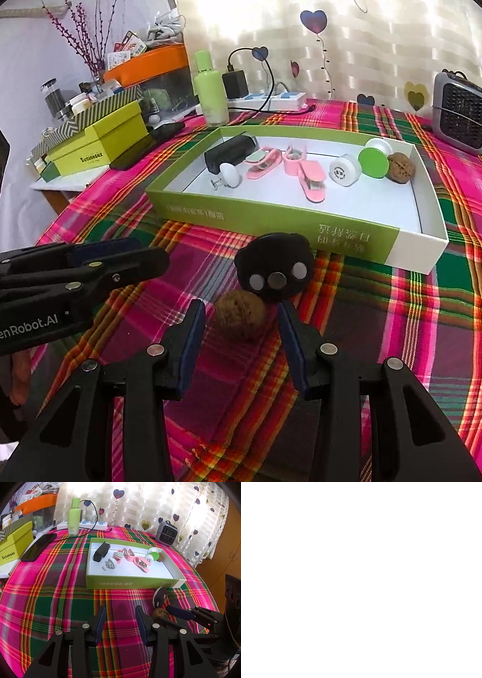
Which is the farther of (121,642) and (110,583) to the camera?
(110,583)

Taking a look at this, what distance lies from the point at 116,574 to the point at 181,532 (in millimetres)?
670

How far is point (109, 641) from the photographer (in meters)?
0.113

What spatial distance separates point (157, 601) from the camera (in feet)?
0.510

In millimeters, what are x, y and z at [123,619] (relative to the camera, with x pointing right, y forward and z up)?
(5, 140, -56)

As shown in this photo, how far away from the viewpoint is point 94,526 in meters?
0.334

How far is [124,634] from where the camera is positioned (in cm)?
12.4

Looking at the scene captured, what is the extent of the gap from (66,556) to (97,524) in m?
0.254

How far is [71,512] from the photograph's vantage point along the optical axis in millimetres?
210

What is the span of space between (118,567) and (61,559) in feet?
0.487

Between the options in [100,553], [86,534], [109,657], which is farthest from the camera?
[86,534]

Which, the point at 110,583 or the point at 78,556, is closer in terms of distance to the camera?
the point at 110,583

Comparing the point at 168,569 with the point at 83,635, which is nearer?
the point at 83,635

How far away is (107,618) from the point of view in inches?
5.35

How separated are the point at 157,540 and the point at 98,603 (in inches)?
18.17

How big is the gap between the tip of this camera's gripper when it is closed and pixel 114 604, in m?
0.025

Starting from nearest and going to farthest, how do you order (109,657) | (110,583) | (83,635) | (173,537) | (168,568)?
(83,635)
(109,657)
(110,583)
(168,568)
(173,537)

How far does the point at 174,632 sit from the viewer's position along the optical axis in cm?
6.7

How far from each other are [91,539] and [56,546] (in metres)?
0.120

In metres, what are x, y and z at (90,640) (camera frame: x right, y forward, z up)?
(-0.025, 0.064, -0.046)

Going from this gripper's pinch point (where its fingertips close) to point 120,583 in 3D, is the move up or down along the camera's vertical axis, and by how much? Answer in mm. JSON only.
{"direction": "up", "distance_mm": 37}

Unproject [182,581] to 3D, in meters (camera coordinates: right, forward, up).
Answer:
(0.161, 0.202, 0.008)

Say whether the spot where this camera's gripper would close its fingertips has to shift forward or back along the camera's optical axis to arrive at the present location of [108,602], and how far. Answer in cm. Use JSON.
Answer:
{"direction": "forward", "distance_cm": 2.3}

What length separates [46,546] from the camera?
0.211 metres

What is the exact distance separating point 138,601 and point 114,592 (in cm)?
4.7

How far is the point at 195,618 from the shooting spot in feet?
0.391

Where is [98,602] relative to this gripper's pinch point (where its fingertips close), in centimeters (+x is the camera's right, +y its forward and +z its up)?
(-3.6, 1.8, 0.5)
